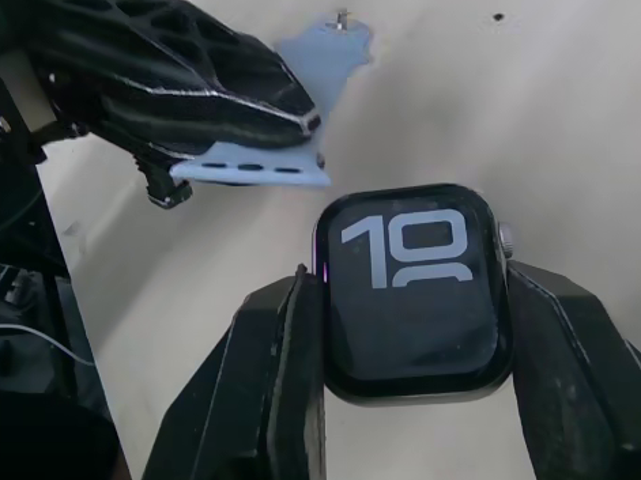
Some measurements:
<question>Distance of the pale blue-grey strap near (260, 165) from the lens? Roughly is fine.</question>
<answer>Approx. 11 cm.</answer>
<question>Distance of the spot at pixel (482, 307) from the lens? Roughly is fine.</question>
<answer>Approx. 9 cm.</answer>
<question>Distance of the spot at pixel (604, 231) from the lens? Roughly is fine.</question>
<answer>Approx. 13 cm.</answer>
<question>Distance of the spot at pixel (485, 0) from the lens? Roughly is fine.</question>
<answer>Approx. 18 cm.</answer>
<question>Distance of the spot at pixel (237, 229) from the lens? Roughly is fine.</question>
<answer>Approx. 23 cm.</answer>
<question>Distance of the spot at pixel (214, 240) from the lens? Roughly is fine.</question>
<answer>Approx. 24 cm.</answer>
